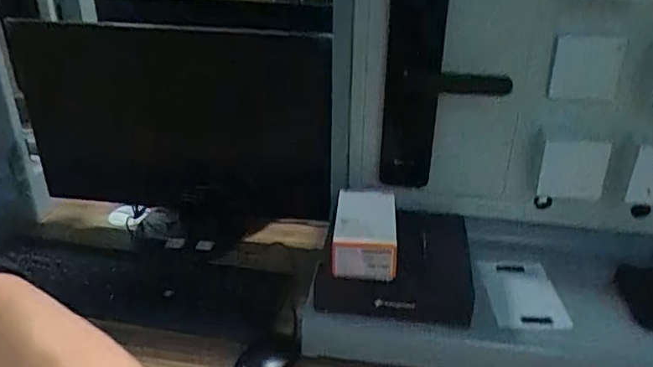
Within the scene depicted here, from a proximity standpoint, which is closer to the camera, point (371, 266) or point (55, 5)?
point (371, 266)

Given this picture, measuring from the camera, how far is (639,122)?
71.5cm

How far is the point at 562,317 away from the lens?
69.9 cm

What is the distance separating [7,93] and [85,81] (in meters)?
0.20

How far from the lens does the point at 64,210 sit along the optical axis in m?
0.99

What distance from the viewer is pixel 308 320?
73.1 cm

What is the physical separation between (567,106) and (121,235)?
735 millimetres

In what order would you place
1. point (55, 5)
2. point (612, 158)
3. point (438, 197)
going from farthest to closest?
point (55, 5) > point (438, 197) > point (612, 158)

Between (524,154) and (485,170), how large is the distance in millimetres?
61

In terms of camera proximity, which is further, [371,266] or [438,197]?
[438,197]

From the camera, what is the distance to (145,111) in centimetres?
108.8

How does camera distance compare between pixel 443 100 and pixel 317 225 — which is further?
pixel 317 225

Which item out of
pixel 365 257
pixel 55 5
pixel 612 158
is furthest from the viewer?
pixel 55 5

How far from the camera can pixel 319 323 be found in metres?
0.73

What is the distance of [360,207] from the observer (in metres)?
0.81

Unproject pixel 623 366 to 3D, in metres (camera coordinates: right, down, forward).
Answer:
(0.363, 0.224, 0.664)

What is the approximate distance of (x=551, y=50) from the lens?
72.1 cm

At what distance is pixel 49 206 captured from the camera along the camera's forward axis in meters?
0.98

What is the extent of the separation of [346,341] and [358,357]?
0.03m

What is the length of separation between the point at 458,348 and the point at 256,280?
34.0cm

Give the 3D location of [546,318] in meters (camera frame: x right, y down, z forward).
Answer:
(0.282, 0.174, 0.702)

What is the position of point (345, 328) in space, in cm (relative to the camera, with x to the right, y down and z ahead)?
(2.5, 18.8, 71.1)

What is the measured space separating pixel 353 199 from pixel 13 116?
22.54 inches
